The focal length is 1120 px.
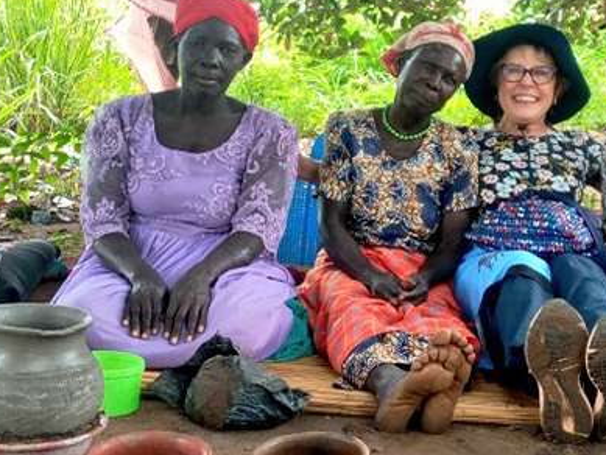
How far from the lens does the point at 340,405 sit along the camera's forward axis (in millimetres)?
3463

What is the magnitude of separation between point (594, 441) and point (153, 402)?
1.39 m

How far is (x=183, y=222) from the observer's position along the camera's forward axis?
4.09 meters

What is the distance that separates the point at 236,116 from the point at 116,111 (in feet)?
1.36

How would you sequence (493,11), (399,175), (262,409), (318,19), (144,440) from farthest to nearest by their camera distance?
(493,11)
(318,19)
(399,175)
(262,409)
(144,440)

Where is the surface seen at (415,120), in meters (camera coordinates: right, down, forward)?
(0.40, -0.38, 4.00)

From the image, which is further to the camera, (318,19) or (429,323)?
(318,19)

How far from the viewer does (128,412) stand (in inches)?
139

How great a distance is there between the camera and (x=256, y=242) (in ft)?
13.0

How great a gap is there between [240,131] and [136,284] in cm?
68

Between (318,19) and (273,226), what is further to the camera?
(318,19)

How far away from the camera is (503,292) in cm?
355

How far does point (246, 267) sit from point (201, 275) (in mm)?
185

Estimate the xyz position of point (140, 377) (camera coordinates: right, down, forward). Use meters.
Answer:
(-0.50, 0.47, 3.61)

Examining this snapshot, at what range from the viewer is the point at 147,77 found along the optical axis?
7.71 meters

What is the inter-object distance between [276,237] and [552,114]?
1160mm

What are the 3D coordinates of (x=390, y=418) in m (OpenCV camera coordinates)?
(0.25, 0.56, 3.27)

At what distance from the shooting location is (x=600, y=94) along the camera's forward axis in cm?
1110

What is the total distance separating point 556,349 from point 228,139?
1522 millimetres

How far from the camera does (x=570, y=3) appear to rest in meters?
6.47

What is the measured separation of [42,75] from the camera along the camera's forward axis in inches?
375

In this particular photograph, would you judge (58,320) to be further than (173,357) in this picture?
No

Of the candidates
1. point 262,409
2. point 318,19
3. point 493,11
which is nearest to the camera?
point 262,409
